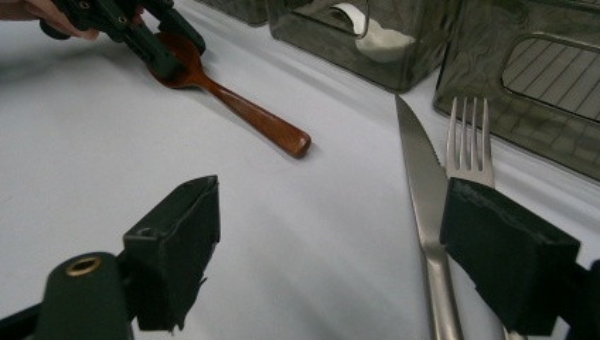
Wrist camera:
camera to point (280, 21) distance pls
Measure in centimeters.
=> Roughly 26.6 centimeters
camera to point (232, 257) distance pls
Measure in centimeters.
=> Roughly 14.6 centimeters
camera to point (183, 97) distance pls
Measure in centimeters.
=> Roughly 23.9 centimeters
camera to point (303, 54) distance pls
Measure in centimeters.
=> Roughly 26.4 centimeters
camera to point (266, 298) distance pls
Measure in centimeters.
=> Roughly 13.2 centimeters
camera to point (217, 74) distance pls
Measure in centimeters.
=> Roughly 25.6 centimeters
